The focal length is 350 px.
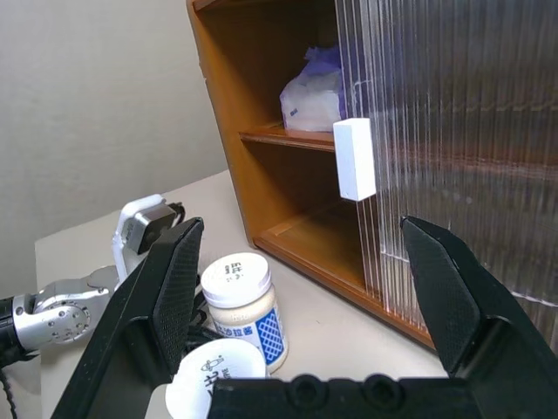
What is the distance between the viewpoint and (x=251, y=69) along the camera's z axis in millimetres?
402

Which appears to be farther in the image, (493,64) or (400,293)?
(400,293)

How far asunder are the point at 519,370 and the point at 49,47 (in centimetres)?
104.4

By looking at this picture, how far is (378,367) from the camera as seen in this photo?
276 millimetres

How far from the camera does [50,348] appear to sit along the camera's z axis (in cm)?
37.2

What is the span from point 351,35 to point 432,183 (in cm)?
10.9

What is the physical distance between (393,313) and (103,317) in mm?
275

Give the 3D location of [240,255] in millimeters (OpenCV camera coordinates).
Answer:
(-30, 39, 296)

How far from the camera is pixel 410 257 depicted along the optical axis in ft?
0.34

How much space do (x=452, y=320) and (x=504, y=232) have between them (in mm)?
152

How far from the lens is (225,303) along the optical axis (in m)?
0.26

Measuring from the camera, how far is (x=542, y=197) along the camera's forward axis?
17.7 cm

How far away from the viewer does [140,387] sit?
0.233ft

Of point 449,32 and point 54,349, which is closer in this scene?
point 449,32

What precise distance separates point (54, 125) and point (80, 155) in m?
0.09

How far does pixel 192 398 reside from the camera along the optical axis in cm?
19.2

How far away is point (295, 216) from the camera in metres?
0.49

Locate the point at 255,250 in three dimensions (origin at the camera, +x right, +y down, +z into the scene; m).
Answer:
(-0.026, 0.056, 0.469)

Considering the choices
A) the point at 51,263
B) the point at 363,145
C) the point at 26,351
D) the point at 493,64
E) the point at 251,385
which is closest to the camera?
the point at 251,385

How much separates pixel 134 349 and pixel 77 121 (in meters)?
0.98

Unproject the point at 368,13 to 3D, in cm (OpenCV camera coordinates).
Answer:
(5.7, -11.9, 20.7)

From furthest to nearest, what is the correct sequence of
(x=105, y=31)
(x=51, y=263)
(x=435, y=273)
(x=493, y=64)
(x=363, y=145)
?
(x=105, y=31) > (x=51, y=263) > (x=363, y=145) > (x=493, y=64) > (x=435, y=273)

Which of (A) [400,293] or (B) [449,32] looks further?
(A) [400,293]
